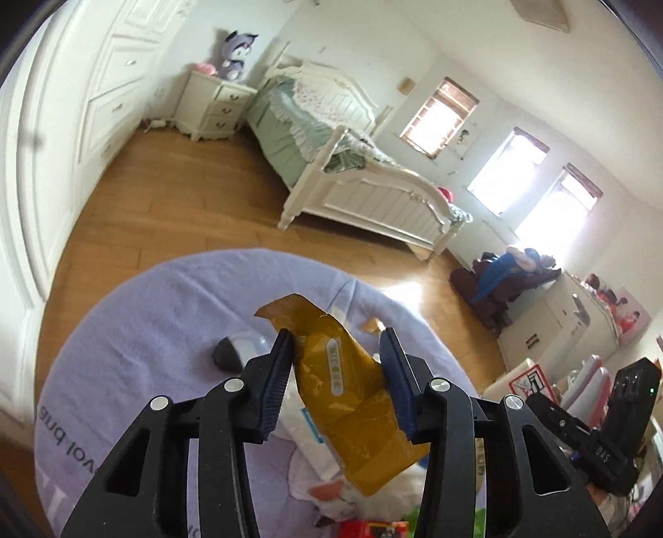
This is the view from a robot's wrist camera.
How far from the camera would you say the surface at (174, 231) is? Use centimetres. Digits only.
103
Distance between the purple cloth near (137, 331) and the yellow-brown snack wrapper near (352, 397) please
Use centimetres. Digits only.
19
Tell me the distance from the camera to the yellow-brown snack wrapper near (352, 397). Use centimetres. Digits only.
10
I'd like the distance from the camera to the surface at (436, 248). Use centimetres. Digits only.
266
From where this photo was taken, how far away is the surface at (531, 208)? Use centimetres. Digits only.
257
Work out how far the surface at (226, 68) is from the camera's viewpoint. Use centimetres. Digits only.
166
